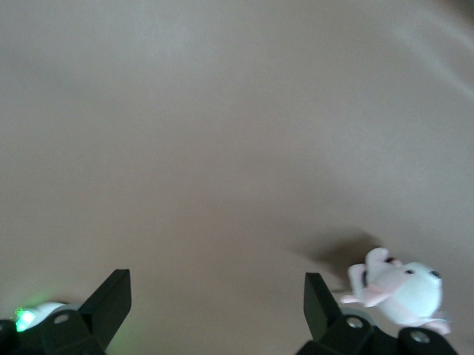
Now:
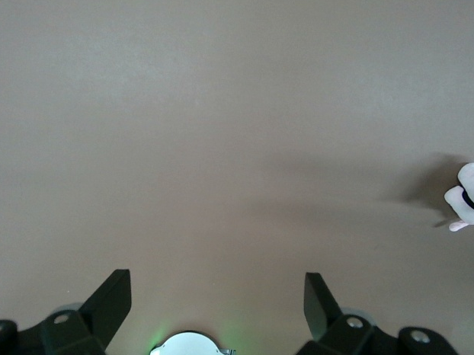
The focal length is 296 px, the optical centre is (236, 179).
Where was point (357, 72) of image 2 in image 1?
[312, 126]
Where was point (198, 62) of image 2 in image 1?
[166, 54]
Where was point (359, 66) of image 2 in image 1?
[316, 121]
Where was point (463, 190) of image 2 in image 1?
[365, 269]
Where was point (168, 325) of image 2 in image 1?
[51, 292]
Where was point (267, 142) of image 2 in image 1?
[206, 157]
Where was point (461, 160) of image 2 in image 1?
[375, 242]
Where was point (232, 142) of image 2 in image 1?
[172, 144]
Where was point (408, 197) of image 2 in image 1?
[318, 257]
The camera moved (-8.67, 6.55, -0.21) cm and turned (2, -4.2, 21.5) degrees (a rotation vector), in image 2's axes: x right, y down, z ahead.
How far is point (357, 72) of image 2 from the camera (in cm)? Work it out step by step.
In image 1: (312, 126)
Lens distortion: small
Corrected for the turn = (312, 126) rotated by (-2, 4.2, -21.5) degrees = (311, 107)
Disparity in x = 311 - 357 = -46 px
Pixels from centre = 311 - 236 = 75 px
Depth = (focal length * move right - pixels from centre * move ahead) / disparity = (296 * (-8.67) - 75 * (-0.21)) / (-46) = (-2566.32 - (-15.75)) / (-46) = -2550.57 / (-46) = 55.4 cm
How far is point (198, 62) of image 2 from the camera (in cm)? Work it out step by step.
In image 1: (166, 54)
Lens distortion: small
Corrected for the turn = (166, 54) rotated by (-2, 4.2, -21.5) degrees = (151, 97)
Disparity in x = 151 - 198 = -47 px
Pixels from centre = 151 - 236 = -85 px
Depth = (focal length * move right - pixels from centre * move ahead) / disparity = (296 * (-8.67) - (-85) * (-0.21)) / (-47) = (-2566.32 - 17.85) / (-47) = -2584.17 / (-47) = 55.0 cm
